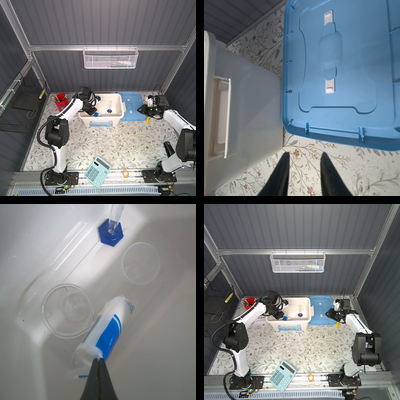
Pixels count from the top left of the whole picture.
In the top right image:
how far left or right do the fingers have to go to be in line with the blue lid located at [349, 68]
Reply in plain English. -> The off-center distance of the blue lid located at [349, 68] from the gripper centerline is 8 centimetres to the right.
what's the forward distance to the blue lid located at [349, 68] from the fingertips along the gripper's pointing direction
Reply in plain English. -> The axial distance from the jaws to the blue lid located at [349, 68] is 14 centimetres.
